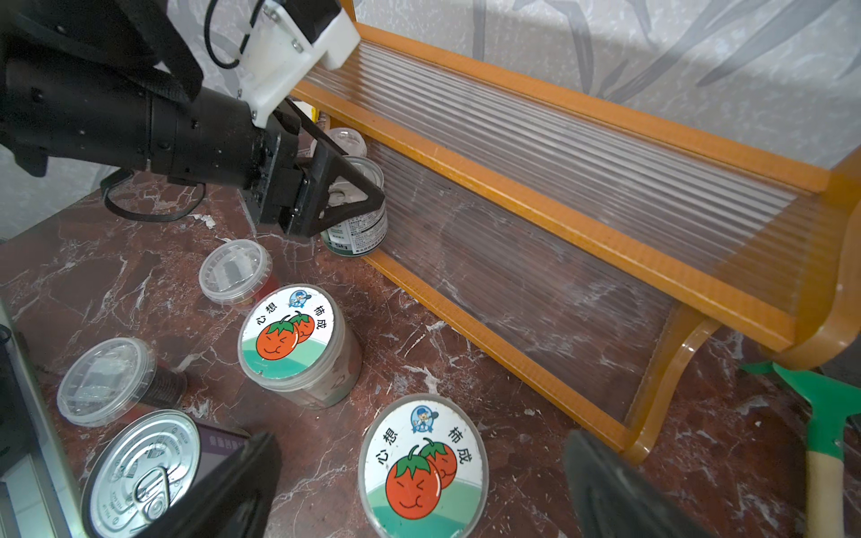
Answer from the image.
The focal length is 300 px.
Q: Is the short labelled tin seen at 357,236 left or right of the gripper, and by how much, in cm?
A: For the short labelled tin seen at 357,236: 6.7 cm left.
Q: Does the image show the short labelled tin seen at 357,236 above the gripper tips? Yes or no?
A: Yes.
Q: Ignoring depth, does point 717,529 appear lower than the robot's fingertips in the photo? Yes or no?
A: Yes.
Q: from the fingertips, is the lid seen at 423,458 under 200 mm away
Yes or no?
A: yes
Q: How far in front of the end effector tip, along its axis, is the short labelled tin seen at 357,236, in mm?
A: Approx. 224 mm.
